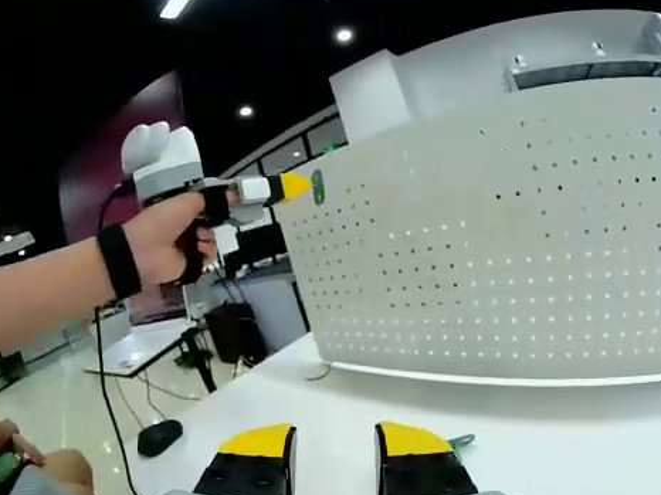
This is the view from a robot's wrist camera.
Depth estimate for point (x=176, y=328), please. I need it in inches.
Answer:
27.7 inches
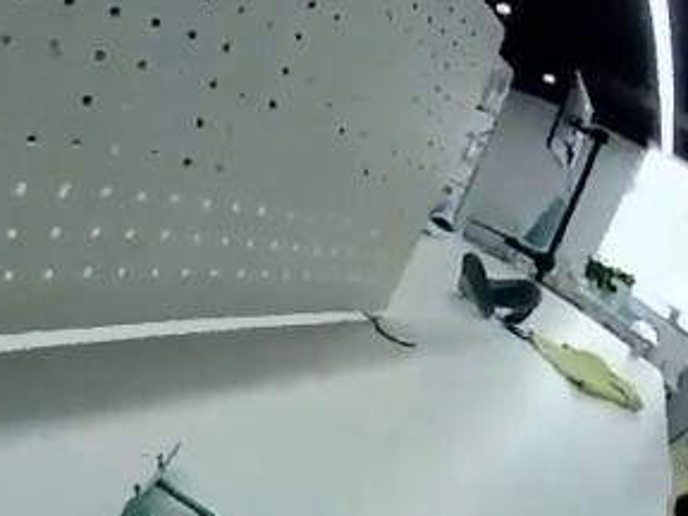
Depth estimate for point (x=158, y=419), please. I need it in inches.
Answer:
10.1 inches
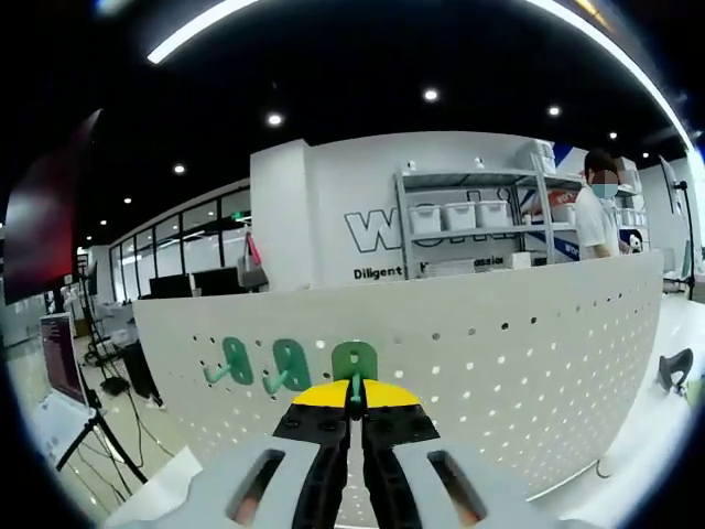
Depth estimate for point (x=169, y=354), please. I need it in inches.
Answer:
7.4 inches
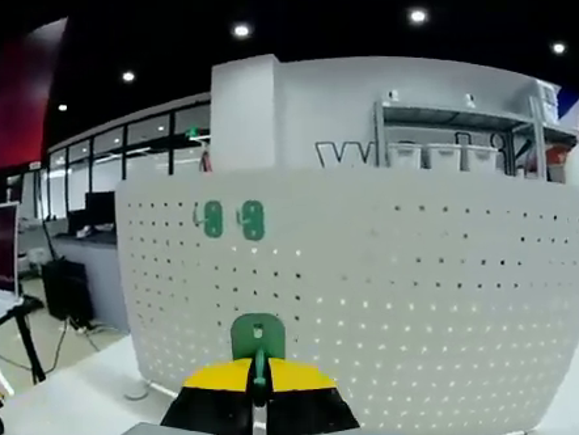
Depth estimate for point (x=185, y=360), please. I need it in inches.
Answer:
14.3 inches
